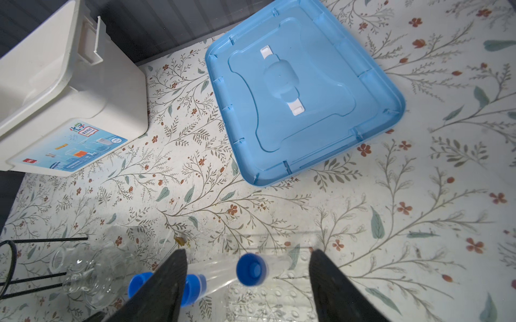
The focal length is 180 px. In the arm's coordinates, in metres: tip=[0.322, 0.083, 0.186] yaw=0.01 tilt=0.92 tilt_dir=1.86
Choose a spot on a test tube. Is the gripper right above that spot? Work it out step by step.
Test tube: at (257, 266)
Going straight down, the gripper lands at: (253, 257)
Gap right in the picture ≈ -0.001 m
Gap up in the picture ≈ -0.005 m
Picture right, in the arm's axes = (cos(yaw), sin(yaw)) = (cos(0.01), sin(0.01)) = (1.000, 0.010)
Picture up, in the arm's axes = (-sin(yaw), cos(yaw)) = (-0.010, 1.000)
Move = gap right × picture right + gap up × picture up = -0.001 × (1.000, 0.010) + (-0.005) × (-0.010, 1.000) = (-0.001, -0.005) m
Target = tip + move = (0.322, 0.083) + (-0.001, -0.005) = (0.321, 0.078) m
Length of the move = √((-0.001)² + (-0.005)²) = 0.005 m
Lined up (within 0.02 m)? 0.005 < 0.02, so yes
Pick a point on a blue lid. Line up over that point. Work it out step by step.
Blue lid: at (307, 96)
Going straight down, the gripper lands at: (253, 257)
Gap right in the picture ≈ 0.051 m
Gap up in the picture ≈ 0.209 m
Picture right, in the arm's axes = (cos(yaw), sin(yaw)) = (cos(0.01), sin(0.01)) = (1.000, 0.010)
Picture up, in the arm's axes = (-sin(yaw), cos(yaw)) = (-0.010, 1.000)
Move = gap right × picture right + gap up × picture up = 0.051 × (1.000, 0.010) + 0.209 × (-0.010, 1.000) = (0.049, 0.210) m
Target = tip + move = (0.322, 0.083) + (0.049, 0.210) = (0.371, 0.293) m
Length of the move = √(0.049² + 0.210²) = 0.216 m
Lined up before moving (within 0.02 m)? 0.216 ≥ 0.02, so no
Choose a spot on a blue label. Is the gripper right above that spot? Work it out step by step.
Blue label: at (78, 143)
Going straight down, the gripper lands at: (253, 257)
Gap right in the picture ≈ -0.395 m
Gap up in the picture ≈ 0.179 m
Picture right, in the arm's axes = (cos(yaw), sin(yaw)) = (cos(0.01), sin(0.01)) = (1.000, 0.010)
Picture up, in the arm's axes = (-sin(yaw), cos(yaw)) = (-0.010, 1.000)
Move = gap right × picture right + gap up × picture up = -0.395 × (1.000, 0.010) + 0.179 × (-0.010, 1.000) = (-0.397, 0.175) m
Target = tip + move = (0.322, 0.083) + (-0.397, 0.175) = (-0.075, 0.258) m
Length of the move = √((-0.397)² + 0.175²) = 0.434 m
Lined up (within 0.02 m)? 0.434 ≥ 0.02, so no
